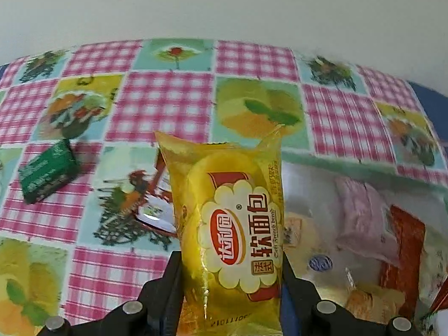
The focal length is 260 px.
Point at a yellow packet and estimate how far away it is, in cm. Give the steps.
Position in the image: (228, 196)
Endpoints: (180, 241), (281, 237)
Apparent size = sqrt((281 - 180)**2 + (241 - 237)**2) = 101 px
Real size ~ 3.9 cm
Distance = focal length * real size / apparent size = 260 * 3.9 / 101 = 10.0 cm
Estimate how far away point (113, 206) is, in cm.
24.4
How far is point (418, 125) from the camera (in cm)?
33.4
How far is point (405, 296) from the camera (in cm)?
19.6
